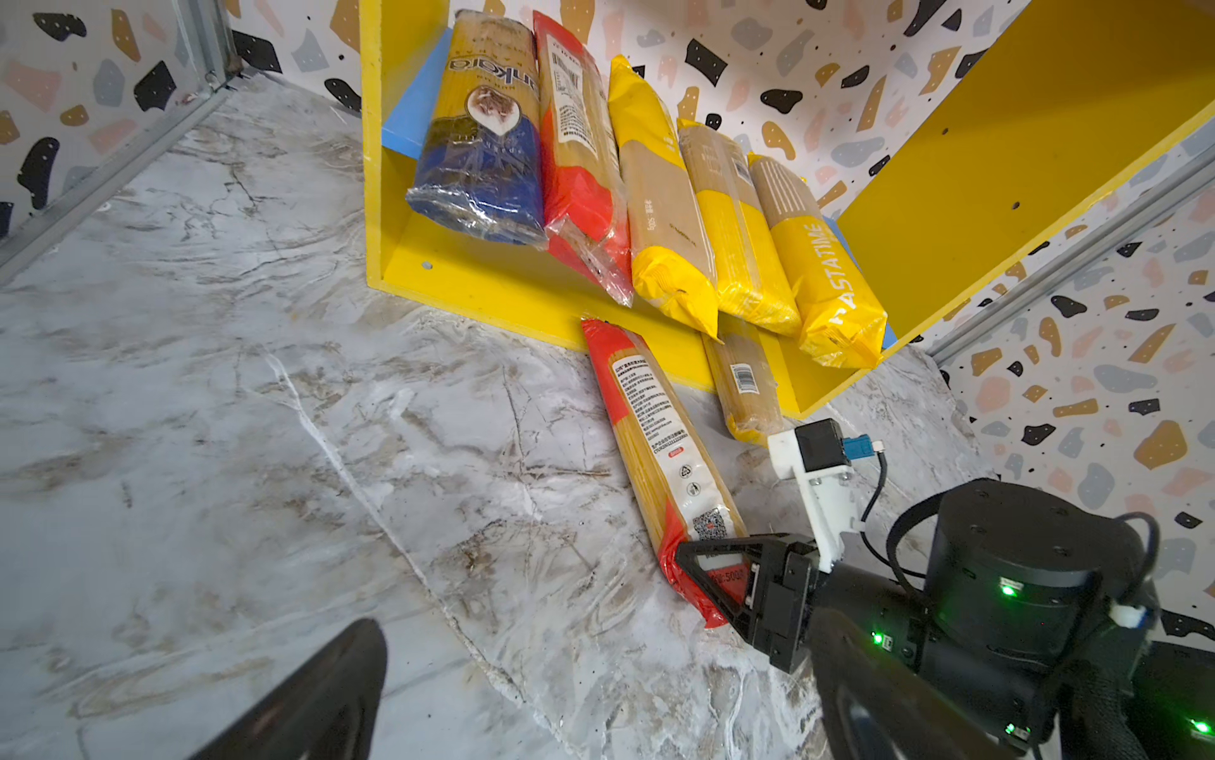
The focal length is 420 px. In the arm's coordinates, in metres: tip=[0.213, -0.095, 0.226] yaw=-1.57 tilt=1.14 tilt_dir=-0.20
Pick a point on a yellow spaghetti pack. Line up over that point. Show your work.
Yellow spaghetti pack: pixel (753, 286)
Where the gripper would land: (452, 705)
Error right in the picture ≈ 0.155 m
Error up in the picture ≈ 0.241 m
Picture right, in the arm's axes = (cos(yaw), sin(yaw)) = (cos(-1.57), sin(-1.57)) = (0.001, -1.000)
Picture up, in the arm's axes = (-sin(yaw), cos(yaw)) = (1.000, 0.001)
Move = error right × picture right + error up × picture up = 0.155 × (0.001, -1.000) + 0.241 × (1.000, 0.001) = (0.241, -0.155) m
Goal = tip + move = (0.213, -0.095) + (0.241, -0.155) = (0.454, -0.250) m
Length of the move = √(0.241² + (-0.155)²) = 0.287 m
Lined up already (within 0.02 m)? 0.287 ≥ 0.02, so no
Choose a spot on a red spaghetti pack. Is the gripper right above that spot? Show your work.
Red spaghetti pack: pixel (584, 185)
Where the gripper would land: (452, 705)
Error right in the picture ≈ 0.010 m
Error up in the picture ≈ 0.247 m
Picture right, in the arm's axes = (cos(yaw), sin(yaw)) = (cos(-1.57), sin(-1.57)) = (0.001, -1.000)
Picture up, in the arm's axes = (-sin(yaw), cos(yaw)) = (1.000, 0.001)
Move = error right × picture right + error up × picture up = 0.010 × (0.001, -1.000) + 0.247 × (1.000, 0.001) = (0.247, -0.010) m
Goal = tip + move = (0.213, -0.095) + (0.247, -0.010) = (0.460, -0.105) m
Length of the move = √(0.247² + (-0.010)²) = 0.247 m
Lined up (within 0.02 m)? 0.247 ≥ 0.02, so no
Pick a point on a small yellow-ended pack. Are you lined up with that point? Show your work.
Small yellow-ended pack: pixel (841, 336)
Where the gripper would land: (452, 705)
Error right in the picture ≈ 0.229 m
Error up in the picture ≈ 0.215 m
Picture right, in the arm's axes = (cos(yaw), sin(yaw)) = (cos(-1.57), sin(-1.57)) = (0.001, -1.000)
Picture up, in the arm's axes = (-sin(yaw), cos(yaw)) = (1.000, 0.001)
Move = error right × picture right + error up × picture up = 0.229 × (0.001, -1.000) + 0.215 × (1.000, 0.001) = (0.215, -0.229) m
Goal = tip + move = (0.213, -0.095) + (0.215, -0.229) = (0.428, -0.324) m
Length of the move = √(0.215² + (-0.229)²) = 0.314 m
Lined up (within 0.02 m)? 0.314 ≥ 0.02, so no
